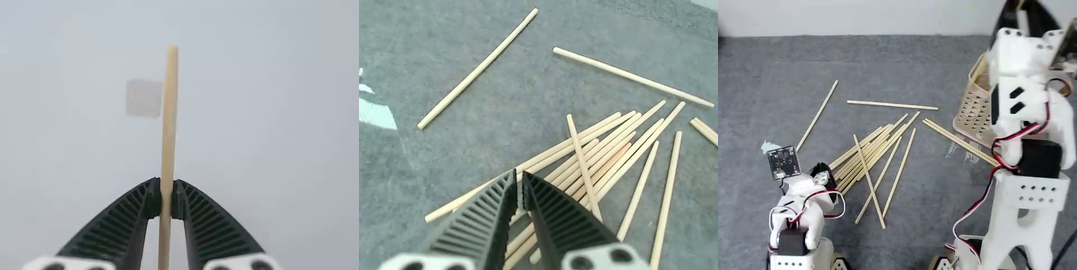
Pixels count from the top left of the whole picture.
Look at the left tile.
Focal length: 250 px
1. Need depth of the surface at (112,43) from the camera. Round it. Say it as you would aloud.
thirty-nine centimetres
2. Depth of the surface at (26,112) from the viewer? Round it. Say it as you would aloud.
forty-one centimetres
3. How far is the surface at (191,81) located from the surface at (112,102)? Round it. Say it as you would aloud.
thirteen centimetres
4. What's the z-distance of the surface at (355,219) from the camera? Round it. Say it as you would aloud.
forty-six centimetres
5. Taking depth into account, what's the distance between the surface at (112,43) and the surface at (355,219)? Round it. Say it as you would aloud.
fifty-two centimetres
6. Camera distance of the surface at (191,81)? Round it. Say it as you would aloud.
forty-one centimetres
